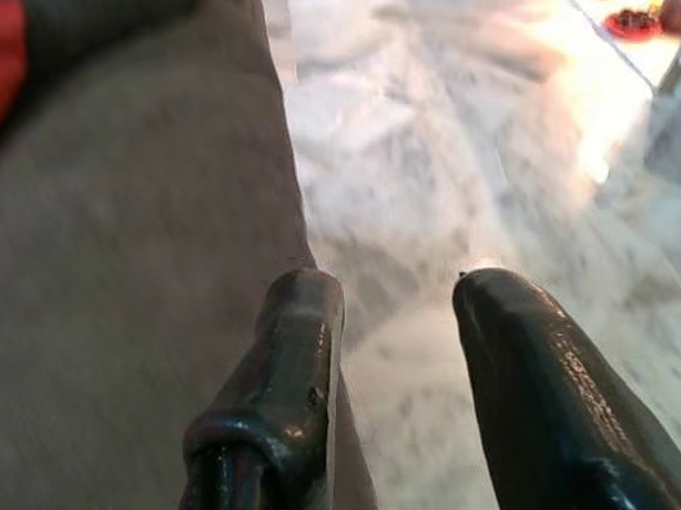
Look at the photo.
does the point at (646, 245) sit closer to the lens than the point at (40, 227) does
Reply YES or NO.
NO.
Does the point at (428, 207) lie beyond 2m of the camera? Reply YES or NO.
NO.
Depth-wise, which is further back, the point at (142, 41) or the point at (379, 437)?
The point at (379, 437).
